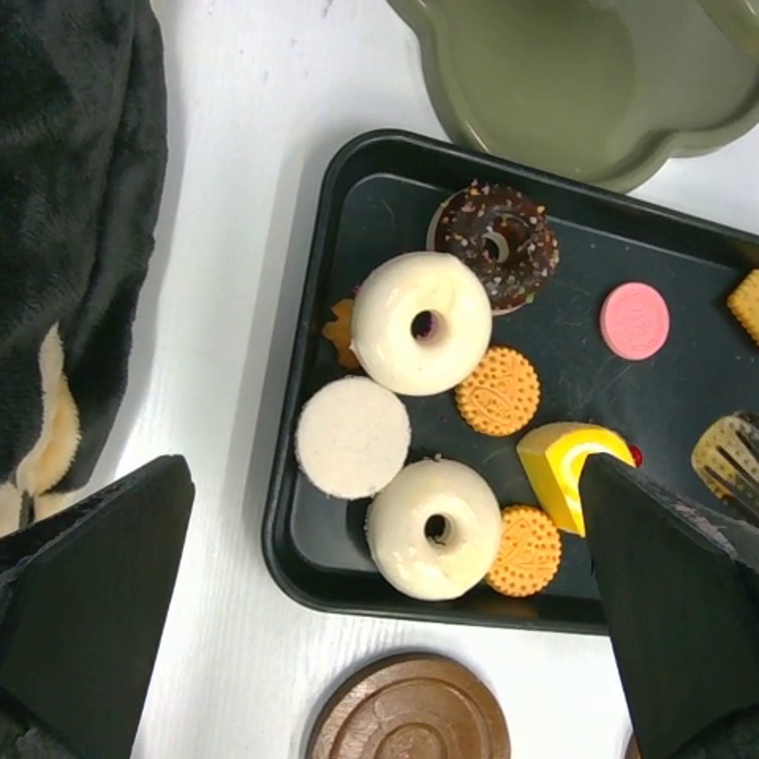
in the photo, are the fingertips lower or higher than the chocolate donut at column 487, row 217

The fingertips are lower in the photo.

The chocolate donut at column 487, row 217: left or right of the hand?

Pretty sure it's right.

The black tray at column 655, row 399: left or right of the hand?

Pretty sure it's right.

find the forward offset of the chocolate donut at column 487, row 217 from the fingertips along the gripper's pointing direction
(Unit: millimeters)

About 206 mm along the axis.

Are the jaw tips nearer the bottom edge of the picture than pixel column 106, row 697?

No.

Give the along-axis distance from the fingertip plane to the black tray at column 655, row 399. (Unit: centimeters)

The black tray at column 655, row 399 is 17.1 cm ahead.

